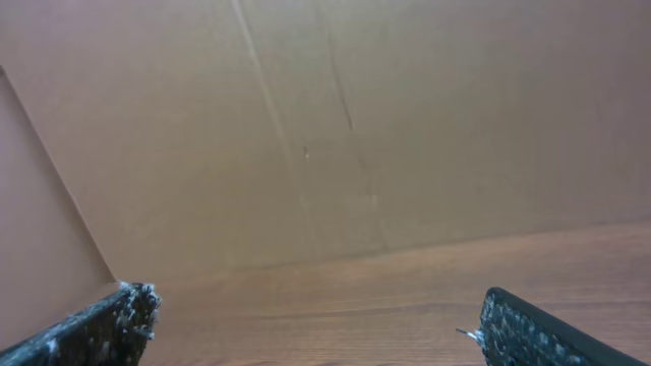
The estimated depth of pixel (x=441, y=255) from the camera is 22 in.
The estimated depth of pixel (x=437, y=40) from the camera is 19 in.
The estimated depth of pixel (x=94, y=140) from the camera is 31 in.
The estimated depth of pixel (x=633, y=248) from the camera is 17 in.
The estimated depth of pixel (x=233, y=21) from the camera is 23 in.
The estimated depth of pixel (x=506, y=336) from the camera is 3 in.
